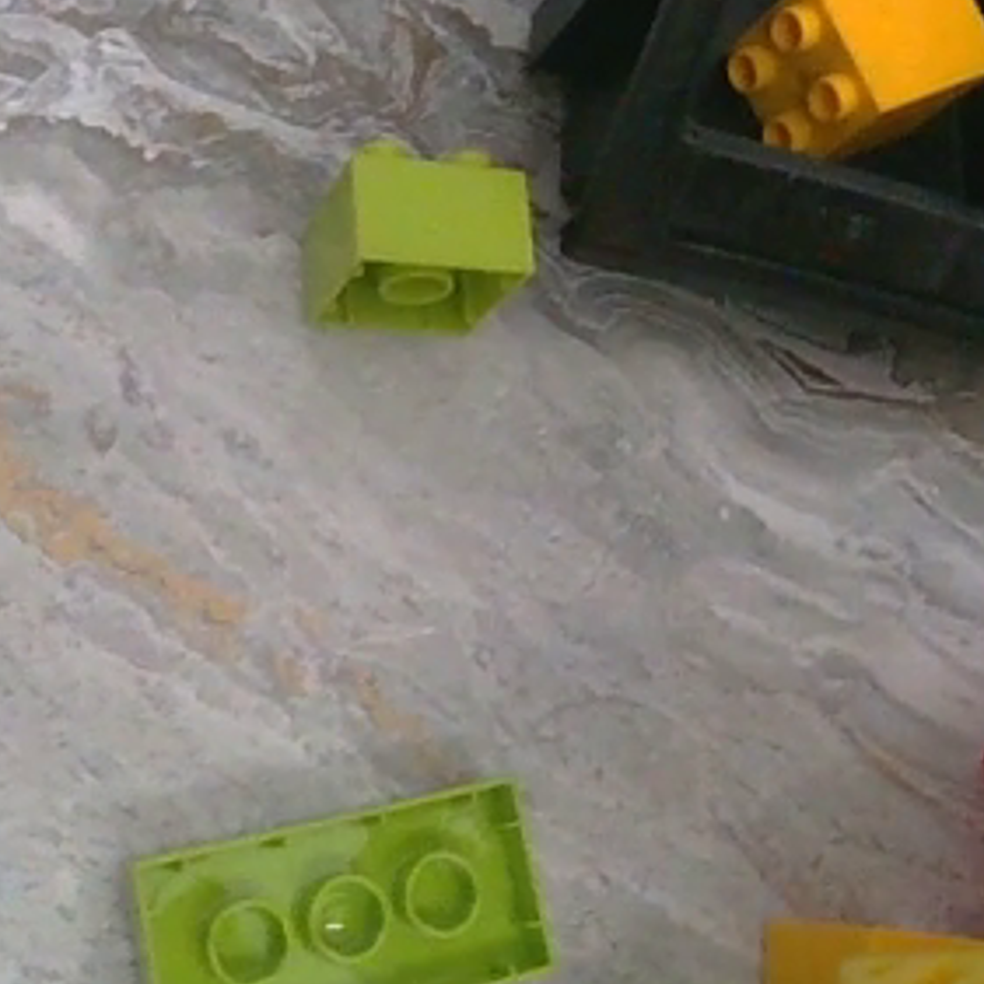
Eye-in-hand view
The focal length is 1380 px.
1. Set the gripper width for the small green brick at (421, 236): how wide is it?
4.1 cm
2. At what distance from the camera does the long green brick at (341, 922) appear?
21.7 cm
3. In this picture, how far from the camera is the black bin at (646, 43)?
23.9 cm
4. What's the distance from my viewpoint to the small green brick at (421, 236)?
22.8 cm
